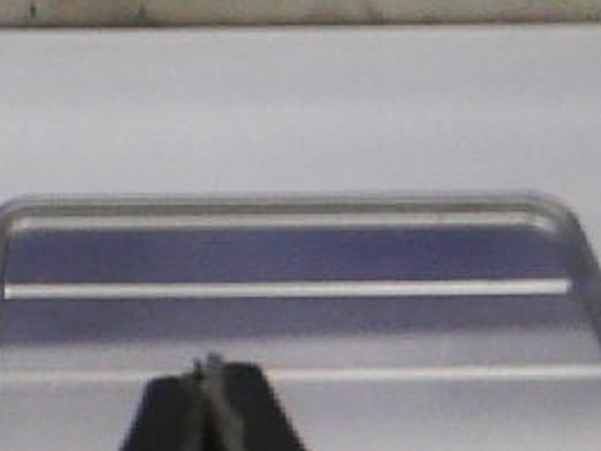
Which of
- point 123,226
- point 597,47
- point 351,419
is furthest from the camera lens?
point 597,47

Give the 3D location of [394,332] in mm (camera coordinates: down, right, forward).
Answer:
(39, 34, 423)

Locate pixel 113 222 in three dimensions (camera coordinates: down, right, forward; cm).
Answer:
(-0.1, -7.6, 45.9)

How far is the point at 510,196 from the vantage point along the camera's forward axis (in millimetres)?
480

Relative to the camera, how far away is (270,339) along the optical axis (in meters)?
0.414

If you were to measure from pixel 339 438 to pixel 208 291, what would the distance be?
0.081 meters

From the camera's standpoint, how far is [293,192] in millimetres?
486

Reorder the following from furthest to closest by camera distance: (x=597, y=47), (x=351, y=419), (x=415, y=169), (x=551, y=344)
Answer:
(x=597, y=47) > (x=415, y=169) > (x=551, y=344) > (x=351, y=419)

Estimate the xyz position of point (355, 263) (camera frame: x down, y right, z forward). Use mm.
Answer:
(15, 21, 451)

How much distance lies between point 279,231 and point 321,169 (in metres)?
0.051

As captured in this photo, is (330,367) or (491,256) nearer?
(330,367)

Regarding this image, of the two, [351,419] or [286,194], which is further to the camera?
[286,194]

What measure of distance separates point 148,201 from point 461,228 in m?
0.128

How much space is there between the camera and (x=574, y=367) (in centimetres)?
41.8

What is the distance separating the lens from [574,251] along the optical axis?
46.1 cm

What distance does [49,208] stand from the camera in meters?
0.454

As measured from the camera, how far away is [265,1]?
0.590m

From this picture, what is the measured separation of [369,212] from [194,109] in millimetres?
109

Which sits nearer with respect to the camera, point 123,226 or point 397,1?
point 123,226

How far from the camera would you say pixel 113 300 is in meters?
0.423

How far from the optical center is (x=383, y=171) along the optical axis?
50.3cm

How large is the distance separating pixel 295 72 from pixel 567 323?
0.197 meters

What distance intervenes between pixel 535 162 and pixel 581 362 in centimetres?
12.2
